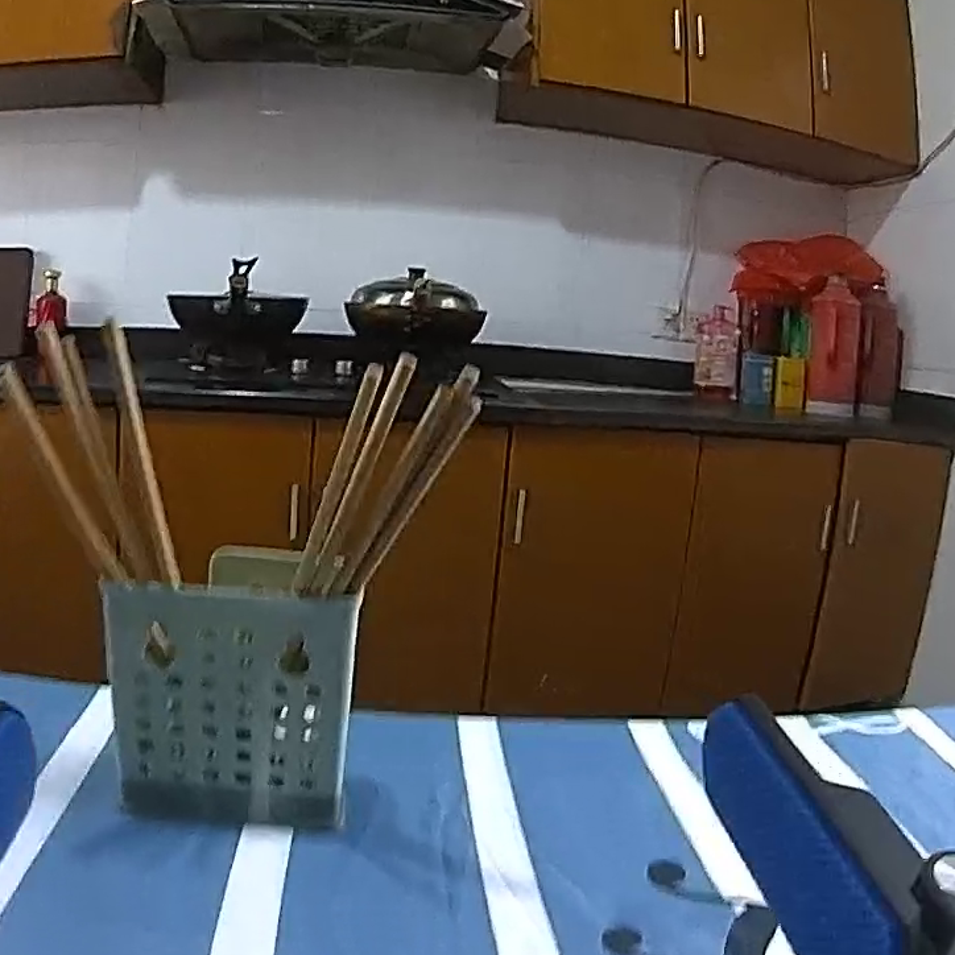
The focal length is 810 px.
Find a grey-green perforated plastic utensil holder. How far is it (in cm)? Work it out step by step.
Location: (231, 686)
Edge pixels: (113, 700), (348, 711)
Apparent size = sqrt((348 - 113)^2 + (711 - 700)^2) = 235 px
Physical size ≈ 12.4 cm
Depth = focal length * physical size / apparent size = 810 * 12.4 / 235 = 42.7 cm
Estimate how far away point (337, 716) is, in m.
0.407
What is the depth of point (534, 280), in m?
2.038
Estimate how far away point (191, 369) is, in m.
1.706
